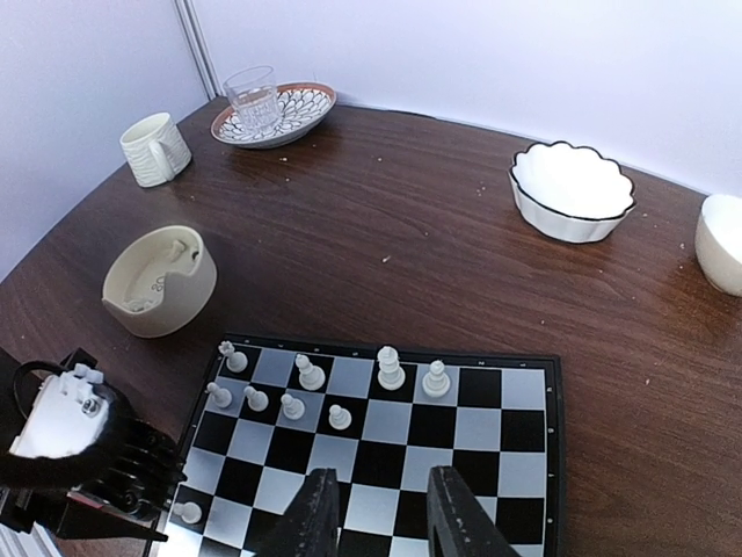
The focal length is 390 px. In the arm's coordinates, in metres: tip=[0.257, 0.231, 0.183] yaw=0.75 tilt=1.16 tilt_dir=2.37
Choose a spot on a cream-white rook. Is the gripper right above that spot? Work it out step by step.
Cream-white rook: at (310, 374)
Going straight down, the gripper lands at: (415, 533)
Error right in the picture ≈ -0.070 m
Error up in the picture ≈ 0.113 m
Picture right, in the arm's axes = (cos(yaw), sin(yaw)) = (cos(0.75), sin(0.75)) = (0.732, 0.682)
Picture up, in the arm's axes = (-sin(yaw), cos(yaw)) = (-0.682, 0.732)
Move = error right · picture right + error up · picture up = -0.070 · (0.732, 0.682) + 0.113 · (-0.682, 0.732) = (-0.128, 0.035) m
Goal = tip + move = (0.257, 0.231) + (-0.128, 0.035) = (0.129, 0.266) m
Distance to move = √((-0.128)² + 0.035²) = 0.133 m
Lined up (within 0.02 m)? 0.133 ≥ 0.02, so no
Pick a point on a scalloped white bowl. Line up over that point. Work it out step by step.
Scalloped white bowl: at (573, 194)
Going straight down, the gripper lands at: (415, 533)
Error right in the picture ≈ 0.205 m
Error up in the picture ≈ 0.316 m
Picture right, in the arm's axes = (cos(yaw), sin(yaw)) = (cos(0.75), sin(0.75)) = (0.732, 0.682)
Picture up, in the arm's axes = (-sin(yaw), cos(yaw)) = (-0.682, 0.732)
Move = error right · picture right + error up · picture up = 0.205 · (0.732, 0.682) + 0.316 · (-0.682, 0.732) = (-0.065, 0.371) m
Goal = tip + move = (0.257, 0.231) + (-0.065, 0.371) = (0.192, 0.602) m
Distance to move = √((-0.065)² + 0.371²) = 0.377 m
Lined up before moving (within 0.02 m)? 0.377 ≥ 0.02, so no
